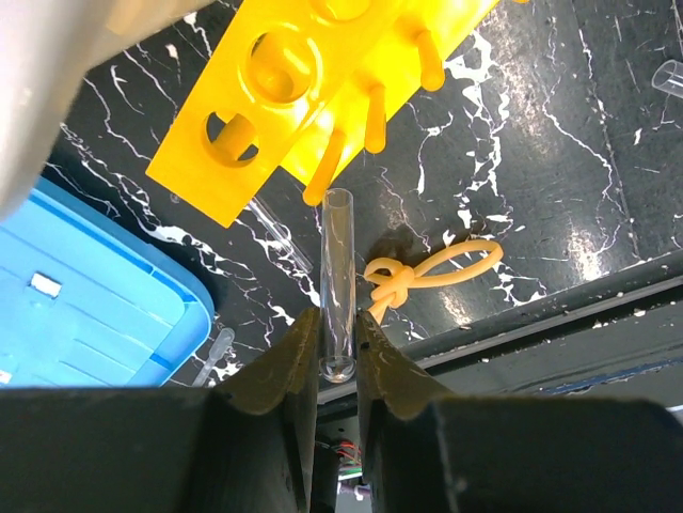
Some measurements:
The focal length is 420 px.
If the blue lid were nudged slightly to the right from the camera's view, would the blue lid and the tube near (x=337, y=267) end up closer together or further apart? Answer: closer together
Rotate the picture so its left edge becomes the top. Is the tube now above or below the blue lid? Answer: below
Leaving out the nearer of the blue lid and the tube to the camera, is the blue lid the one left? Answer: yes
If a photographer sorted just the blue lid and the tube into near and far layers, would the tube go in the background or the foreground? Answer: the foreground
